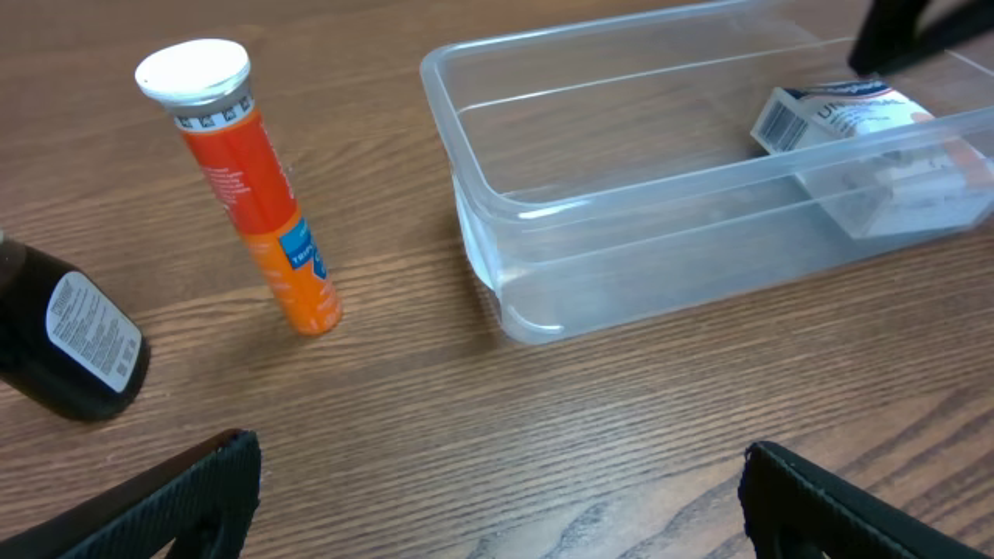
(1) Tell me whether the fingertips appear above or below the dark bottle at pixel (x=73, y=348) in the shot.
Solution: The fingertips appear below the dark bottle at pixel (x=73, y=348) in the shot.
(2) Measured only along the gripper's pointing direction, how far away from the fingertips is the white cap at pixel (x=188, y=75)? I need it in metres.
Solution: 0.099 metres along the approach axis.
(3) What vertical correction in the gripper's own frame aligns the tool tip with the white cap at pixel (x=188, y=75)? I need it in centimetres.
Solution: For the arm to point straight at the white cap at pixel (x=188, y=75), its up/down shift in the end effector's frame is 6.1 centimetres up.
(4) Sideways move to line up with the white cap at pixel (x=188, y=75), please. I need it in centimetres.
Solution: Estimate: 9.7 centimetres to the left.
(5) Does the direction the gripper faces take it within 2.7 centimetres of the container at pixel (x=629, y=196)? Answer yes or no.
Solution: no
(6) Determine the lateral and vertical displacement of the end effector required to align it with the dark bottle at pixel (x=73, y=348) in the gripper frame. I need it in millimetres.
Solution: Move the gripper 173 millimetres to the left and 42 millimetres down.
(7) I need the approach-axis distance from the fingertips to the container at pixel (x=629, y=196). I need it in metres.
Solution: Approx. 0.092 metres.
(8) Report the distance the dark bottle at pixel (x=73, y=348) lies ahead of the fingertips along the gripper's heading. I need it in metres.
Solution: Around 0.099 metres forward.
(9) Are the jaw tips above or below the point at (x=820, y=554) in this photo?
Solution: In the photo, the jaw tips are above the point at (x=820, y=554).
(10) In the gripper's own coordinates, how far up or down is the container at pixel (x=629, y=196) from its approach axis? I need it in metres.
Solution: The gripper's vertical error to the container at pixel (x=629, y=196), expressed in its own frame, is 0.024 metres up.
